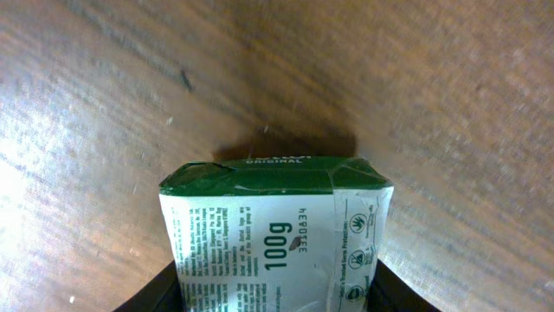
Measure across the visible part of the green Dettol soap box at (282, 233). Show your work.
Real size: about 4.7 cm
Edge pixels: (169, 235), (382, 233)
Size in the image = sqrt((382 - 169)^2 + (235 - 233)^2) = 213 px
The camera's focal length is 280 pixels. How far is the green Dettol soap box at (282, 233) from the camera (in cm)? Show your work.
Depth = focal length * real size / size in the image = 280 * 4.7 / 213 = 6.2 cm
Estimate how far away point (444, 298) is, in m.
0.105
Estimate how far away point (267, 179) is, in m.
0.063
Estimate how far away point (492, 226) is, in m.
0.096
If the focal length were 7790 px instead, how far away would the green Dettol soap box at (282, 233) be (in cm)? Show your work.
Depth = focal length * real size / size in the image = 7790 * 4.7 / 213 = 171.9 cm
